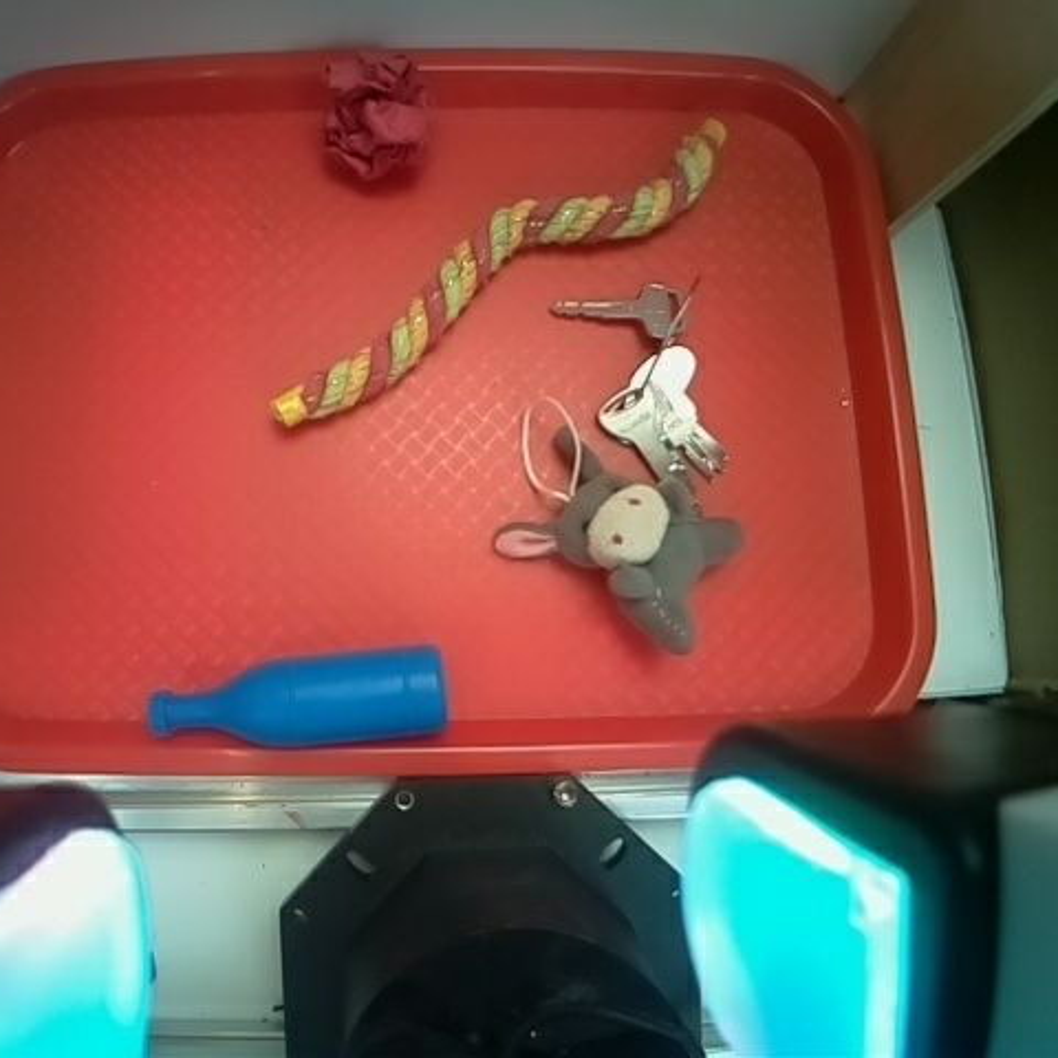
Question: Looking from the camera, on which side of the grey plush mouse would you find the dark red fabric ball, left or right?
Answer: left

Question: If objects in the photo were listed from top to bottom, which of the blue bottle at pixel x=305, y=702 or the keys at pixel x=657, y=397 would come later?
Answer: the blue bottle

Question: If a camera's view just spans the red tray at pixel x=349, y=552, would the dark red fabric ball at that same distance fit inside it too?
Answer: yes

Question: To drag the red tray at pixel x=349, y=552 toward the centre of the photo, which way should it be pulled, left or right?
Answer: right

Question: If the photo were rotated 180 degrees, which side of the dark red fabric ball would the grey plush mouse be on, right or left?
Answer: left

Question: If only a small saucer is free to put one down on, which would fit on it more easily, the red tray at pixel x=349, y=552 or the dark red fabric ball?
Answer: the dark red fabric ball

